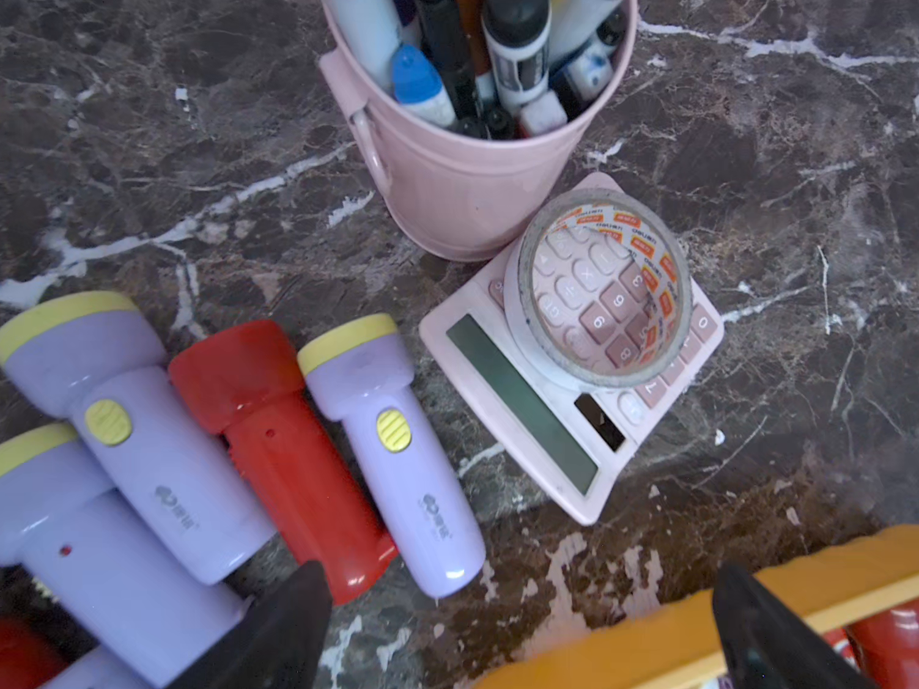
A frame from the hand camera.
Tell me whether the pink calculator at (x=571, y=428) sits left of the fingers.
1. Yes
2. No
2. No
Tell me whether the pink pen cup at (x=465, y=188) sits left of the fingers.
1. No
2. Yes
2. Yes
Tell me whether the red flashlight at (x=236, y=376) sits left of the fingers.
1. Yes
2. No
1. Yes
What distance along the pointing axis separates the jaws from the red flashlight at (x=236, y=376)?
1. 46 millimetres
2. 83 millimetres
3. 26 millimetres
2. 83 millimetres
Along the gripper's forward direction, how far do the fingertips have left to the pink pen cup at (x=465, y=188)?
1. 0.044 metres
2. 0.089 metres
2. 0.089 metres
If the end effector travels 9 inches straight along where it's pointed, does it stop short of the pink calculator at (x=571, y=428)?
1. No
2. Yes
1. No
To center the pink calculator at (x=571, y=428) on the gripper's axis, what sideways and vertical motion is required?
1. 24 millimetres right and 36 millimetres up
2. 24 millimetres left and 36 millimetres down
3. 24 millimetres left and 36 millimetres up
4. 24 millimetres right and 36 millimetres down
4. 24 millimetres right and 36 millimetres down
